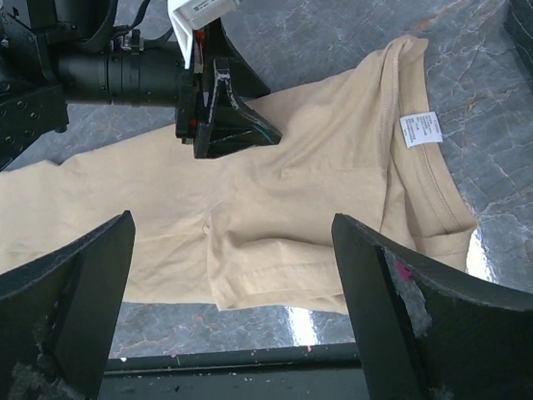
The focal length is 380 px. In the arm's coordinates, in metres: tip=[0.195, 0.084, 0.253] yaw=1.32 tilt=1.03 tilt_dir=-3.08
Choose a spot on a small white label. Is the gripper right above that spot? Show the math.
Small white label: at (421, 128)
Spot straight below the gripper: (349, 211)
Error right in the image ≈ 0.068 m
Error up in the image ≈ 0.073 m
Image right, in the arm's axes = (cos(yaw), sin(yaw)) = (cos(1.32), sin(1.32)) = (0.248, 0.969)
Image up, in the arm's axes = (-sin(yaw), cos(yaw)) = (-0.969, 0.248)
Move = error right * image right + error up * image up = 0.068 * (0.248, 0.969) + 0.073 * (-0.969, 0.248) = (-0.054, 0.084) m
New position = tip + move = (0.195, 0.084) + (-0.054, 0.084) = (0.141, 0.168) m
Length of the move = sqrt((-0.054)^2 + 0.084^2) = 0.100 m
Lined up (within 0.02 m)? 0.100 >= 0.02, so no
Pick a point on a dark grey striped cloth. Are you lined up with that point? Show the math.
Dark grey striped cloth: at (525, 22)
Spot straight below the gripper: (349, 211)
Error right in the image ≈ 0.143 m
Error up in the image ≈ 0.145 m
Image right, in the arm's axes = (cos(yaw), sin(yaw)) = (cos(1.32), sin(1.32)) = (0.248, 0.969)
Image up, in the arm's axes = (-sin(yaw), cos(yaw)) = (-0.969, 0.248)
Move = error right * image right + error up * image up = 0.143 * (0.248, 0.969) + 0.145 * (-0.969, 0.248) = (-0.105, 0.175) m
New position = tip + move = (0.195, 0.084) + (-0.105, 0.175) = (0.090, 0.259) m
Length of the move = sqrt((-0.105)^2 + 0.175^2) = 0.204 m
Lined up (within 0.02 m)? 0.204 >= 0.02, so no
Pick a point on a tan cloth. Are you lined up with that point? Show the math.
Tan cloth: at (233, 229)
Spot straight below the gripper: (349, 211)
Error right in the image ≈ -0.116 m
Error up in the image ≈ -0.019 m
Image right, in the arm's axes = (cos(yaw), sin(yaw)) = (cos(1.32), sin(1.32)) = (0.248, 0.969)
Image up, in the arm's axes = (-sin(yaw), cos(yaw)) = (-0.969, 0.248)
Move = error right * image right + error up * image up = -0.116 * (0.248, 0.969) + (-0.019) * (-0.969, 0.248) = (-0.010, -0.117) m
New position = tip + move = (0.195, 0.084) + (-0.010, -0.117) = (0.185, -0.033) m
Length of the move = sqrt((-0.010)^2 + (-0.117)^2) = 0.117 m
Lined up (within 0.02 m)? 0.117 >= 0.02, so no
